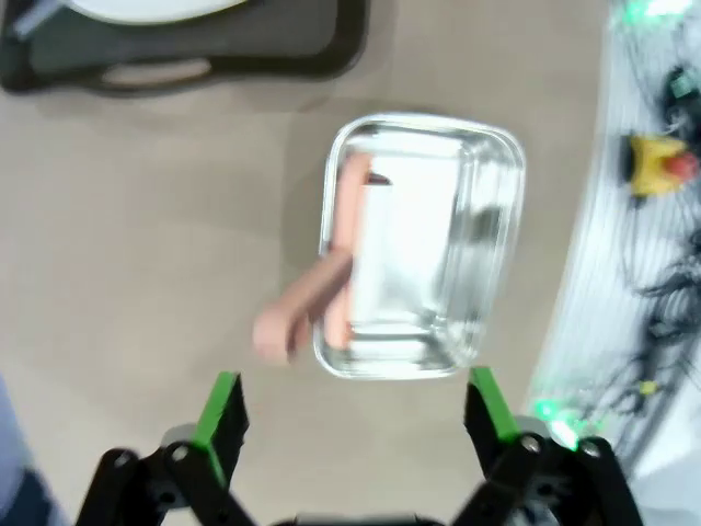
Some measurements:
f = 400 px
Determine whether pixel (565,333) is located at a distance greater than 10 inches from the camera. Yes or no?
Yes
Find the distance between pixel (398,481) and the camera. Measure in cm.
That's 41.7 centimetres.
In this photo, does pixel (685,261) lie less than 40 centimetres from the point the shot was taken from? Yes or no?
No
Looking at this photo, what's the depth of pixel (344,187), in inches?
Its depth is about 9.3 inches.
